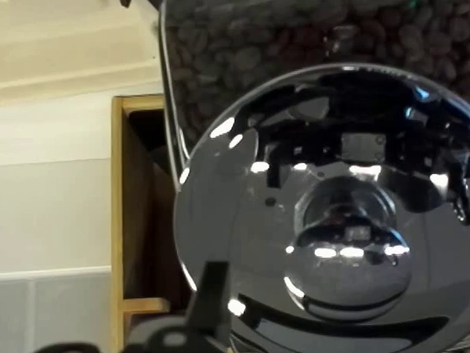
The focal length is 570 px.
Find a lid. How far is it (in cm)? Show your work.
Position in the image: (349, 194)
Edge pixels: (258, 89), (446, 348)
Apparent size = √((446 - 258)² + (348 - 89)²) = 320 px
Actual size ≈ 12.3 cm
Distance = focal length × actual size / apparent size = 570 × 12.3 / 320 = 21.9 cm
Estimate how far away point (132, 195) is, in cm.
42.7
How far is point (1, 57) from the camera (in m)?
0.33
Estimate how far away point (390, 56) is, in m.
0.21
